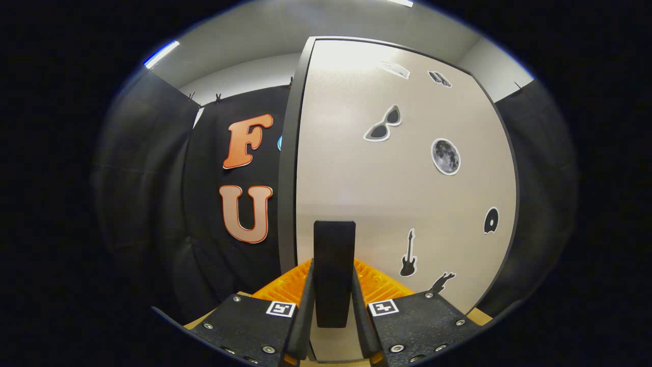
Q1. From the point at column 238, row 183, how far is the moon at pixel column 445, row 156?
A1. Roughly 74.3 centimeters.

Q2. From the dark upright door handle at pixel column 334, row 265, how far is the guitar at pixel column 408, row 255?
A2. Roughly 8.1 centimeters.

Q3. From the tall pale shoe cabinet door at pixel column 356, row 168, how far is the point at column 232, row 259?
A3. Roughly 78.4 centimeters.

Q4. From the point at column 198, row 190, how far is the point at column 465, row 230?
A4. Roughly 98.2 centimeters.

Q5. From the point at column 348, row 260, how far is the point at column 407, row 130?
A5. Roughly 14.8 centimeters.

